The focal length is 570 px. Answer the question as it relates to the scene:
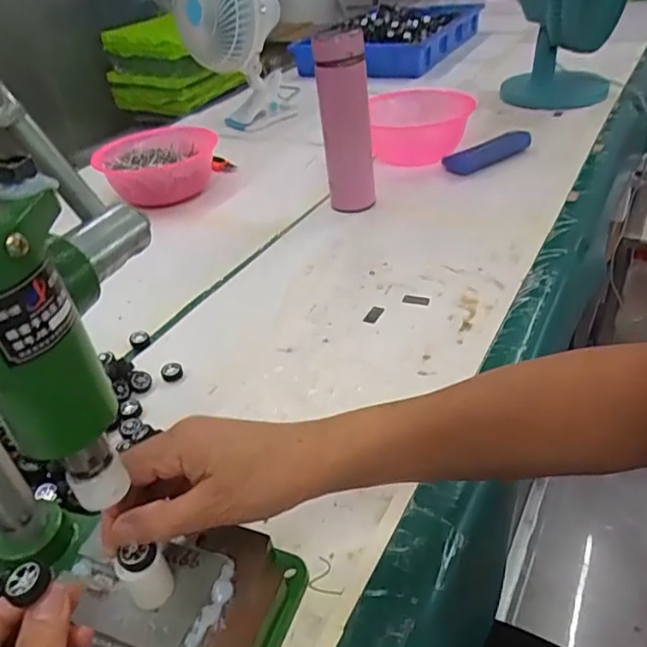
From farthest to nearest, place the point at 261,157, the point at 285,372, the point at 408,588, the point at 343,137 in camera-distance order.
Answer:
the point at 261,157, the point at 343,137, the point at 285,372, the point at 408,588

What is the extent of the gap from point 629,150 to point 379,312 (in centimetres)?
76.4

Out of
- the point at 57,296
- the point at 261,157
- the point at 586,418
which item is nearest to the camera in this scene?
the point at 57,296

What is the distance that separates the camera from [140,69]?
2116 mm

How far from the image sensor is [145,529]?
0.30 m

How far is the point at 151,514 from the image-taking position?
30.5 cm

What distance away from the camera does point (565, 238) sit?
690mm

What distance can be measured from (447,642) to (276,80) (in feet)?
3.93

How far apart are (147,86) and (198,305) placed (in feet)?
5.91

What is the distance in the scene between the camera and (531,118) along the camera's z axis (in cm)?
103.8

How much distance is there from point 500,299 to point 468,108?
43.7 cm

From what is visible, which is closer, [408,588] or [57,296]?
[57,296]

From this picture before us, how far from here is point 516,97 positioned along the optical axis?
1130mm

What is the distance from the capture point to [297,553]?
1.267ft

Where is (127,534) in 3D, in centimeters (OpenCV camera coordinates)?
(-10.5, 11.4, 30.7)

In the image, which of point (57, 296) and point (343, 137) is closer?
point (57, 296)

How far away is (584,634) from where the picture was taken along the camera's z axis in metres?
1.08

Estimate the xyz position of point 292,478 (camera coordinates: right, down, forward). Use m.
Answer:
(-0.017, 0.087, 0.318)

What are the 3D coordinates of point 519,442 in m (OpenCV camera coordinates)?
(0.114, 0.069, 0.331)

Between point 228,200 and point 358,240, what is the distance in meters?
0.23

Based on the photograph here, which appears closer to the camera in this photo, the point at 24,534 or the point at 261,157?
the point at 24,534

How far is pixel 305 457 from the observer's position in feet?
1.05

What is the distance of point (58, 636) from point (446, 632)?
0.730 ft
